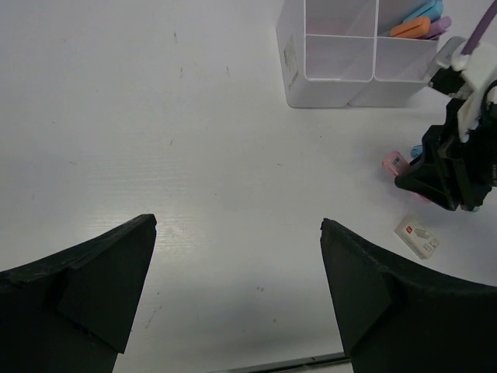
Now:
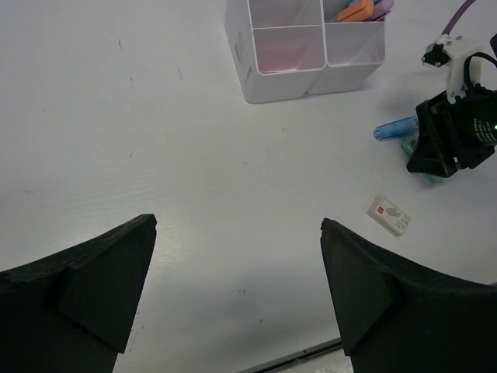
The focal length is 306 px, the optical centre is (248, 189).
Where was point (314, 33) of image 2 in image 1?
[365, 45]
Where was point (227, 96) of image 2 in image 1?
[269, 97]
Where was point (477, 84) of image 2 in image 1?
moved
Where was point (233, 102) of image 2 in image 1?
[275, 104]
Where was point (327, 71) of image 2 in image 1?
[372, 85]
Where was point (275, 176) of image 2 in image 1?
[306, 181]
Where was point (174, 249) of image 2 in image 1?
[200, 237]
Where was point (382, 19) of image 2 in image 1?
[436, 39]
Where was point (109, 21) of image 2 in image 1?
[167, 13]
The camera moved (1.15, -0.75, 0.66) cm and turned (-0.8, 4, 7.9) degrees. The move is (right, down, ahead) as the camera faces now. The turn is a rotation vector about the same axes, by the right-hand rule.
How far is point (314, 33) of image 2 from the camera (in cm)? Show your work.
Same point in image 1: (365, 45)
Lens distortion: small
Corrected for the turn = (365, 45) rotated by (0.8, -4, -7.9) degrees = (321, 30)
Parallax in x = 321 − 314 = 7 px, too small to triangulate
Estimated depth ≈ 38.0 cm
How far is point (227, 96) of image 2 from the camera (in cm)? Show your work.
Same point in image 1: (269, 97)
Lens distortion: small
Corrected for the turn = (269, 97) rotated by (0.8, -4, -7.9) degrees = (235, 92)
Parallax in x = 235 − 227 = 8 px, too small to triangulate
Estimated depth ≈ 42.0 cm
